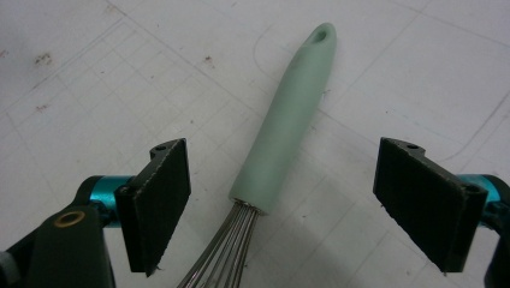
Question: narrower than 3.9 cm, the pale green handle? (yes/no)
Answer: yes

Question: I want to know how far the pale green handle is from the camera.
Answer: roughly 12.2 cm

